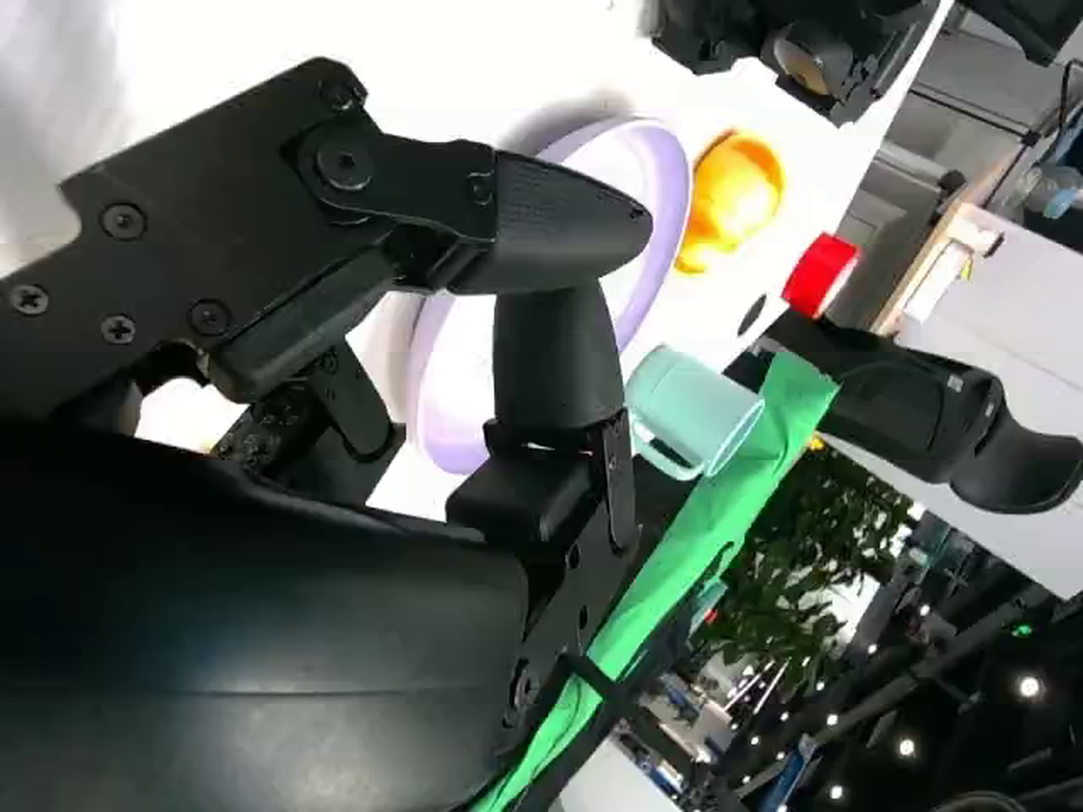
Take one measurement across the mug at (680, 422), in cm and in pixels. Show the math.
True size: about 8.9 cm
Edges: (657, 465), (710, 370)
Apparent size = sqrt((710 - 657)^2 + (465 - 370)^2) = 109 px
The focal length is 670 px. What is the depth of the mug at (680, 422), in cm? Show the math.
Depth = focal length * true size / apparent size = 670 * 8.9 / 109 = 54.7 cm
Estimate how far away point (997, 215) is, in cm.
197.2
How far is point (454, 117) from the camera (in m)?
0.225
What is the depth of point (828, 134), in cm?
56.8
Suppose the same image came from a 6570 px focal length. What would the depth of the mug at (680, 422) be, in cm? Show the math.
Depth = focal length * true size / apparent size = 6570 * 8.9 / 109 = 536.4 cm
